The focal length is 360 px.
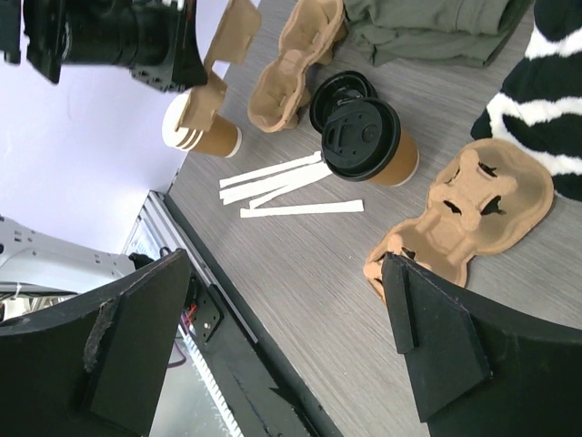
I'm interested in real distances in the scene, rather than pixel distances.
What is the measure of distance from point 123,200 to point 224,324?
0.432 metres

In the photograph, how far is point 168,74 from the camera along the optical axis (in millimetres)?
369

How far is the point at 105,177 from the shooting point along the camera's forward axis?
2.573 feet

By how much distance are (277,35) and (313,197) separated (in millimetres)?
319

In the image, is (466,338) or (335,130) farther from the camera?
(335,130)

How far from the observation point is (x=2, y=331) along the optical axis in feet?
0.201

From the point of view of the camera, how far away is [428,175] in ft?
1.345

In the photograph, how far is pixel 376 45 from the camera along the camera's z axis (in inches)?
18.12

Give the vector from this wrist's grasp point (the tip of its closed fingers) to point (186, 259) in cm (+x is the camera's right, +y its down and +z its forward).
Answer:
(-4.2, 0.0, 0.1)

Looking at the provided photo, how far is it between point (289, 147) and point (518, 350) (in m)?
0.525

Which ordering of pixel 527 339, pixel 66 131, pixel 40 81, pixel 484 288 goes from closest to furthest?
pixel 527 339 → pixel 484 288 → pixel 40 81 → pixel 66 131

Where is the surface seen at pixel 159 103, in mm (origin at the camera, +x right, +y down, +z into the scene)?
(-285, -246, 760)

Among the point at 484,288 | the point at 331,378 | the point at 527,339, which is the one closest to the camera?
the point at 527,339

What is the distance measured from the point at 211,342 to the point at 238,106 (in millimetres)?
433

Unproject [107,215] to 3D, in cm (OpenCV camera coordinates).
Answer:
(-43.7, -0.7, 83.7)

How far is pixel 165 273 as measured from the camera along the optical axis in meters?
0.124

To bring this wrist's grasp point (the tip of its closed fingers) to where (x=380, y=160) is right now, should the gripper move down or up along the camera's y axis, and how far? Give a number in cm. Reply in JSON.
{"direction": "up", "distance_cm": 7.5}

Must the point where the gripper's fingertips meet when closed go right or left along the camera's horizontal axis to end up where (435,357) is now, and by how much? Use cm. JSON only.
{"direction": "right", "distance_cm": 4.3}

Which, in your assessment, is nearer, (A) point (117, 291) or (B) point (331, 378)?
(A) point (117, 291)

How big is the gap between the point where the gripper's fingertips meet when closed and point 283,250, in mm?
394

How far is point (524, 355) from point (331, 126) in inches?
13.56

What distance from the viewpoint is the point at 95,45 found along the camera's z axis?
11.37 inches

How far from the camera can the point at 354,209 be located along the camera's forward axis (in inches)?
18.41

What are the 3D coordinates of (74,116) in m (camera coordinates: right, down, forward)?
(-0.422, -0.197, 0.682)

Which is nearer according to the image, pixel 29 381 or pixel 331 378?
pixel 29 381

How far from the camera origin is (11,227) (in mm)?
419

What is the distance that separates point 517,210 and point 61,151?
77.9 cm
